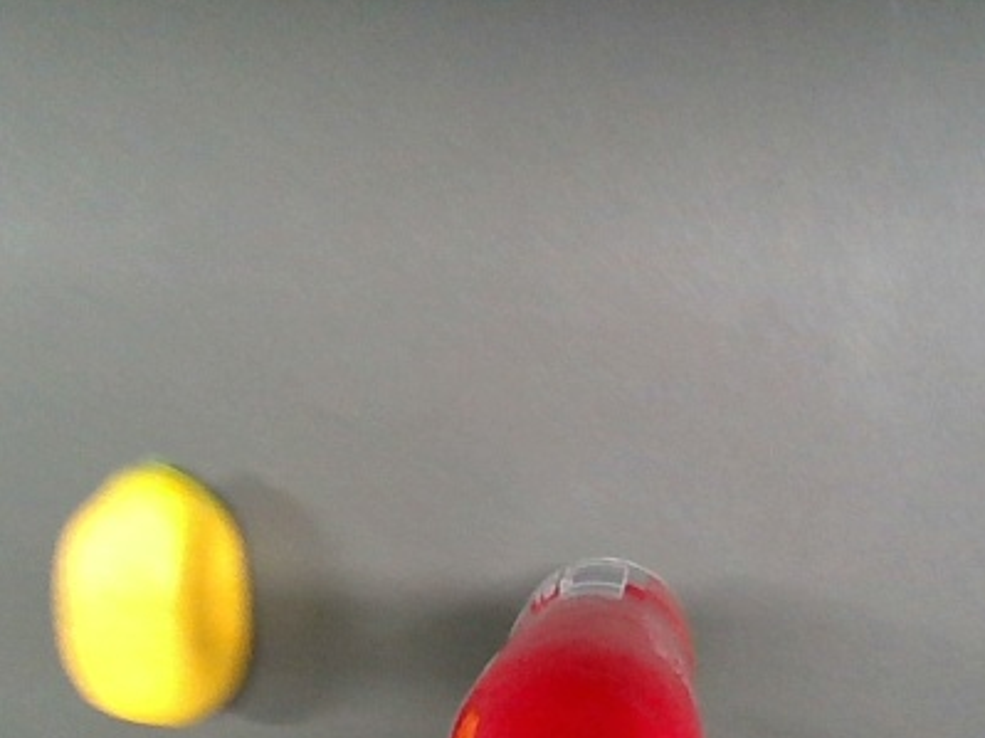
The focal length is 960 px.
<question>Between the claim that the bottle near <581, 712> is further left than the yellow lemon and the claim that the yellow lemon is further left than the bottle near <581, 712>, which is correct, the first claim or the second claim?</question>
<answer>the second claim</answer>
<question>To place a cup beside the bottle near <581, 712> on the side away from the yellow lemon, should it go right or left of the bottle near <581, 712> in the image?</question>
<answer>right</answer>
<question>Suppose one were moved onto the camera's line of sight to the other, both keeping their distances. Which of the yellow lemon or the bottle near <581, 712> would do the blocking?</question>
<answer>the bottle</answer>
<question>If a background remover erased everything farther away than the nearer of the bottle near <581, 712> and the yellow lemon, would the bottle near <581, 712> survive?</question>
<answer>yes</answer>
